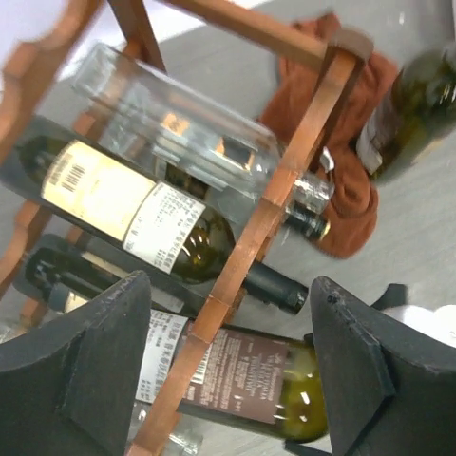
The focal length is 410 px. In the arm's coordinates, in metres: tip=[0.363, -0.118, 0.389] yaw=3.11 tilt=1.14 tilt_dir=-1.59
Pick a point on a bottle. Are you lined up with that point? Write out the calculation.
Bottle: at (432, 99)
Where the gripper would land, going straight down: (235, 306)
Gap right in the picture ≈ 0.168 m
Gap up in the picture ≈ 0.178 m
Picture right, in the arm's axes = (cos(yaw), sin(yaw)) = (cos(3.11), sin(3.11)) = (-1.000, 0.032)
Picture up, in the arm's axes = (-sin(yaw), cos(yaw)) = (-0.032, -1.000)
Move = gap right × picture right + gap up × picture up = 0.168 × (-1.000, 0.032) + 0.178 × (-0.032, -1.000) = (-0.174, -0.173) m
Goal = tip + move = (0.363, -0.118) + (-0.174, -0.173) = (0.189, -0.291) m
Distance to move = √((-0.174)² + (-0.173)²) = 0.245 m
Lined up (within 0.02 m)? 0.245 ≥ 0.02, so no
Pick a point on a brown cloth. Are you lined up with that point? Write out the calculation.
Brown cloth: at (351, 211)
Where the gripper would land, going straight down: (235, 306)
Gap right in the picture ≈ 0.135 m
Gap up in the picture ≈ 0.129 m
Picture right, in the arm's axes = (cos(yaw), sin(yaw)) = (cos(3.11), sin(3.11)) = (-1.000, 0.032)
Picture up, in the arm's axes = (-sin(yaw), cos(yaw)) = (-0.032, -1.000)
Move = gap right × picture right + gap up × picture up = 0.135 × (-1.000, 0.032) + 0.129 × (-0.032, -1.000) = (-0.139, -0.125) m
Goal = tip + move = (0.363, -0.118) + (-0.139, -0.125) = (0.224, -0.243) m
Distance to move = √((-0.139)² + (-0.125)²) = 0.187 m
Lined up (within 0.02 m)? 0.187 ≥ 0.02, so no
